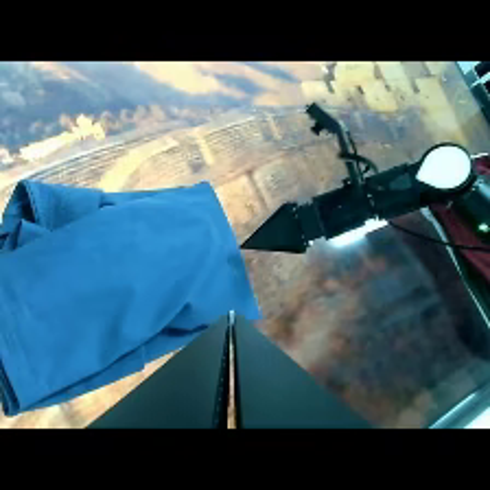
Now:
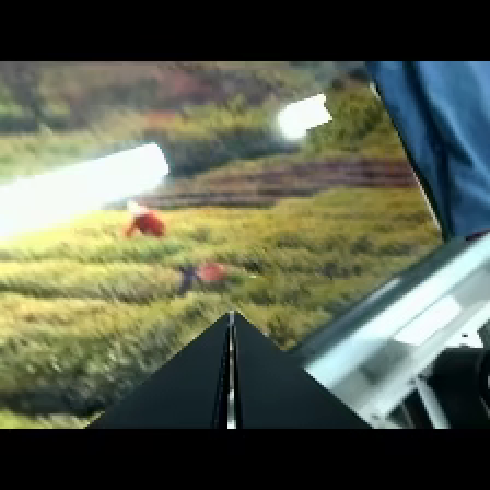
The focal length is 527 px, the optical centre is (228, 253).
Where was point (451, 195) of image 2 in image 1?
out of view
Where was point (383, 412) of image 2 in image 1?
out of view
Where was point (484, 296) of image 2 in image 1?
out of view
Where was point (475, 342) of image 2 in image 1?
out of view
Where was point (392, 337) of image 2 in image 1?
out of view
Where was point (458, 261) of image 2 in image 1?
out of view
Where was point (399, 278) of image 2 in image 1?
[465, 401]
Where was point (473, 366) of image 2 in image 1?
out of view
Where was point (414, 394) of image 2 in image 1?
out of view
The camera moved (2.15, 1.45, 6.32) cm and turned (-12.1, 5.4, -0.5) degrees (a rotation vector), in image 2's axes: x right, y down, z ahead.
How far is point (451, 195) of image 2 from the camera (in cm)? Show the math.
Same point in image 1: out of view, so can't triangulate
Depth by eye ~ 87.2 cm
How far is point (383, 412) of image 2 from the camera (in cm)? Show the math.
Same point in image 1: out of view, so can't triangulate
Depth by eye ~ 71.2 cm
